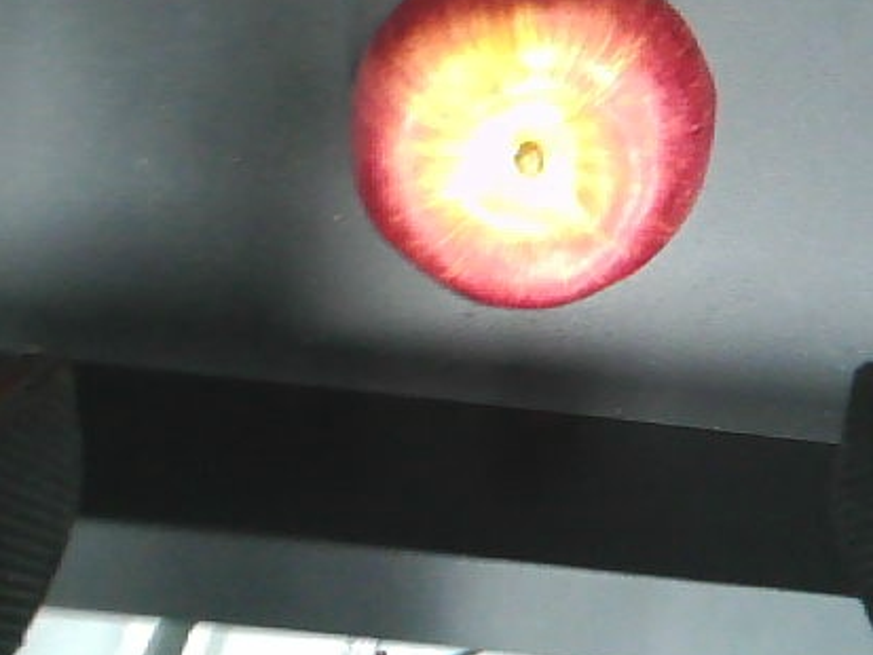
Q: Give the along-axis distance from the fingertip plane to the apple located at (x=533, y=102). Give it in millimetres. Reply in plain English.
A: Roughly 94 mm ahead of the tips.
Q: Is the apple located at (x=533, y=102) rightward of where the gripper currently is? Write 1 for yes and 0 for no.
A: 1
